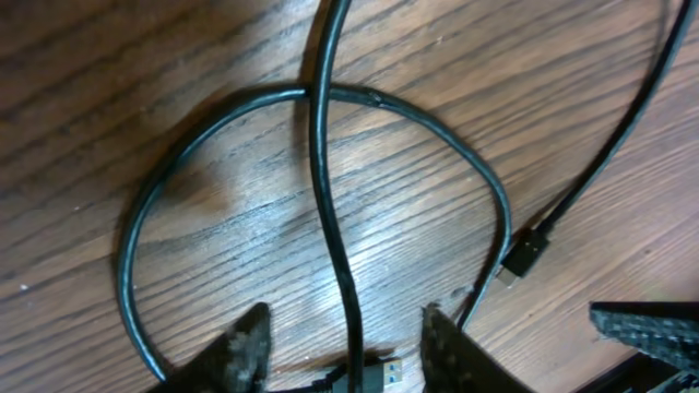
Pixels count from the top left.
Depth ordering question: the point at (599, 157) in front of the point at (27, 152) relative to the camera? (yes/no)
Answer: No.
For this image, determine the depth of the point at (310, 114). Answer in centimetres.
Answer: Depth: 9.7 cm.
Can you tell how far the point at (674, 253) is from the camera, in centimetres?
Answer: The point at (674, 253) sits about 25.7 cm away.
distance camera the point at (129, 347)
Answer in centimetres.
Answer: Looks like 12.1 cm.
